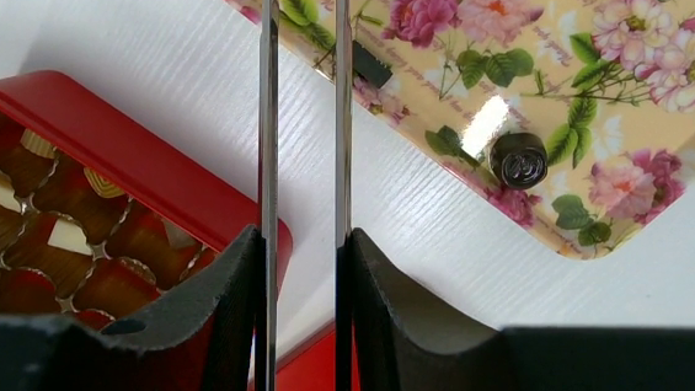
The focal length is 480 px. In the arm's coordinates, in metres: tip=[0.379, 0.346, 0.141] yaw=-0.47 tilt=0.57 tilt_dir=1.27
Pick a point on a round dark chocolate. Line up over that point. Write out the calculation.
Round dark chocolate: pixel (517, 159)
Spot straight below the gripper: (330, 142)
Error right in the picture ≈ 0.094 m
Error up in the picture ≈ 0.000 m
Picture right, in the arm's axes = (cos(yaw), sin(yaw)) = (cos(-0.47), sin(-0.47)) = (0.892, -0.453)
Picture up, in the arm's axes = (-sin(yaw), cos(yaw)) = (0.453, 0.892)
Move = error right × picture right + error up × picture up = 0.094 × (0.892, -0.453) + 0.000 × (0.453, 0.892) = (0.084, -0.043) m
New position = tip + move = (0.379, 0.346) + (0.084, -0.043) = (0.463, 0.303) m
Length of the move = √(0.084² + (-0.043)²) = 0.094 m
Lined up to begin with (within 0.02 m)? 0.094 ≥ 0.02, so no
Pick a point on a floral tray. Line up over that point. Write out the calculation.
Floral tray: pixel (539, 9)
Spot straight below the gripper: (330, 142)
Error right in the picture ≈ 0.097 m
Error up in the picture ≈ 0.071 m
Picture right, in the arm's axes = (cos(yaw), sin(yaw)) = (cos(-0.47), sin(-0.47)) = (0.892, -0.453)
Picture up, in the arm's axes = (-sin(yaw), cos(yaw)) = (0.453, 0.892)
Move = error right × picture right + error up × picture up = 0.097 × (0.892, -0.453) + 0.071 × (0.453, 0.892) = (0.119, 0.019) m
New position = tip + move = (0.379, 0.346) + (0.119, 0.019) = (0.498, 0.365) m
Length of the move = √(0.119² + 0.019²) = 0.121 m
Lined up to begin with (within 0.02 m)? 0.121 ≥ 0.02, so no
